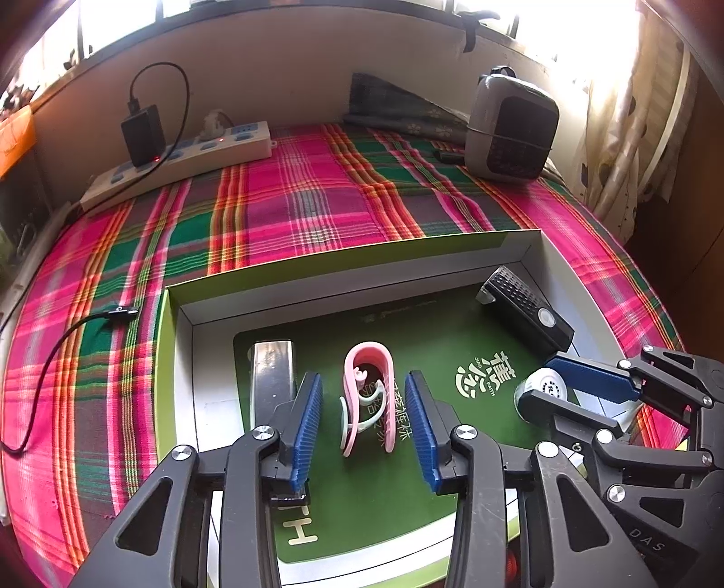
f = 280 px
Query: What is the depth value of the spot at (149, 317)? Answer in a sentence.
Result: The spot at (149, 317) sits 13.9 cm from the camera.
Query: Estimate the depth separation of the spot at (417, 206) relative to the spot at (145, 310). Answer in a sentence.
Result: The spot at (417, 206) sits deeper in the scene than the spot at (145, 310), by 8.4 cm.
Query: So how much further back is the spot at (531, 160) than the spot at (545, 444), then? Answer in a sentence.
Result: With the spot at (545, 444) set to zero depth, the spot at (531, 160) sits at 18.5 cm.
